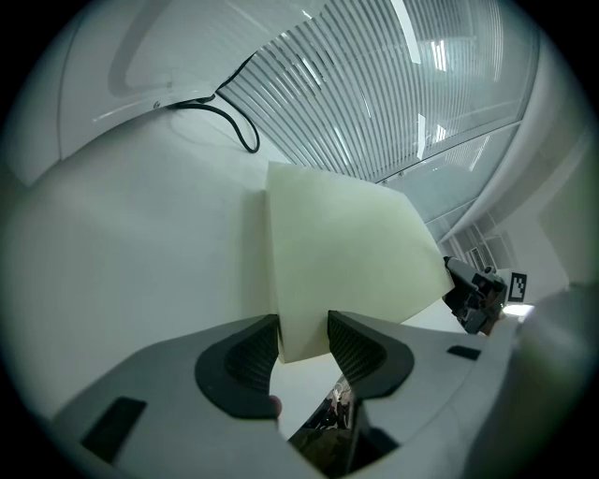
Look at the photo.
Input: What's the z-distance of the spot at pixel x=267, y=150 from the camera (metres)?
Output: The depth is 0.320 metres.
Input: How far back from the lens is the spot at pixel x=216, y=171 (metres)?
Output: About 0.154 metres.
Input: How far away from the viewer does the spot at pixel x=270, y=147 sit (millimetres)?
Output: Around 353 millimetres.
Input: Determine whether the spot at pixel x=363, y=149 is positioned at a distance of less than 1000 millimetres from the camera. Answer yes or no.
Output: yes
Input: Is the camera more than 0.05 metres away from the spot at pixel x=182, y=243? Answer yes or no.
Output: yes
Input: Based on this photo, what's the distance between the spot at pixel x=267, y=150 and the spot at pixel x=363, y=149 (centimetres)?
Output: They're about 38.5 centimetres apart.
